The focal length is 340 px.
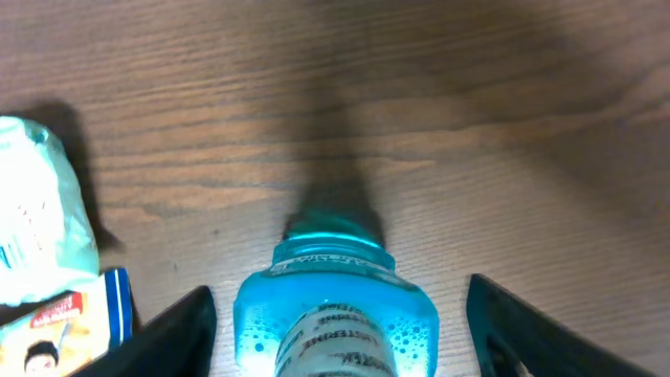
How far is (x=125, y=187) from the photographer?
241 millimetres

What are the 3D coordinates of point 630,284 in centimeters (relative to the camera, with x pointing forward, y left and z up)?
(24.1, -21.4, -7.0)

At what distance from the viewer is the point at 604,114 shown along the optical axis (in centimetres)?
24.5

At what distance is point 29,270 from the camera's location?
20.6 cm

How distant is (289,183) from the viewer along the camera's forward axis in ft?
0.79

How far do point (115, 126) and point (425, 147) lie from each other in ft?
0.73

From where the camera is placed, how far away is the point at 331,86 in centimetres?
24.3

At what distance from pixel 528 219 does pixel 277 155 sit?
7.28 inches

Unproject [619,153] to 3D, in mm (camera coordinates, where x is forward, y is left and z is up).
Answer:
(244, -209, 24)

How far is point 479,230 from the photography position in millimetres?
242

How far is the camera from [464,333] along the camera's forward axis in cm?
24.0

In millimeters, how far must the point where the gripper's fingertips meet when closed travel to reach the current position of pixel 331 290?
15

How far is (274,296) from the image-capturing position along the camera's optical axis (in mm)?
107

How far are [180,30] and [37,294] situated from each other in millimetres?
200

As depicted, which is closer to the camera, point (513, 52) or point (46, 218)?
point (46, 218)

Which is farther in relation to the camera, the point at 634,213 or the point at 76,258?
the point at 634,213

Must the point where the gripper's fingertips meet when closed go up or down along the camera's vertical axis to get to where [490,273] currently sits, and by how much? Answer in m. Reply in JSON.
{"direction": "down", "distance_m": 0.027}

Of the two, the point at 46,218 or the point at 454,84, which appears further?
the point at 454,84

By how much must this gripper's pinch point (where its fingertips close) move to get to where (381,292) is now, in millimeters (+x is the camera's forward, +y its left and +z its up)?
(17, -16, 0)

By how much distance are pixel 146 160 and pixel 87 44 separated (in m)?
0.09

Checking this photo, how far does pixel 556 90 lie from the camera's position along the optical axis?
245 millimetres

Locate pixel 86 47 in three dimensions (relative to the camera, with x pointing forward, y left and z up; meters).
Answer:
(0.242, 0.177, 0.100)

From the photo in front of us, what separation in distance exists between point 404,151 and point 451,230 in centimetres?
6.6

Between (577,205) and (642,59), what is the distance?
0.12m

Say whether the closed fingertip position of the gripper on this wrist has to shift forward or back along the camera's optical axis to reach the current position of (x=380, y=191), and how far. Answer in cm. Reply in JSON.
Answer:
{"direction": "forward", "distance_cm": 14.7}
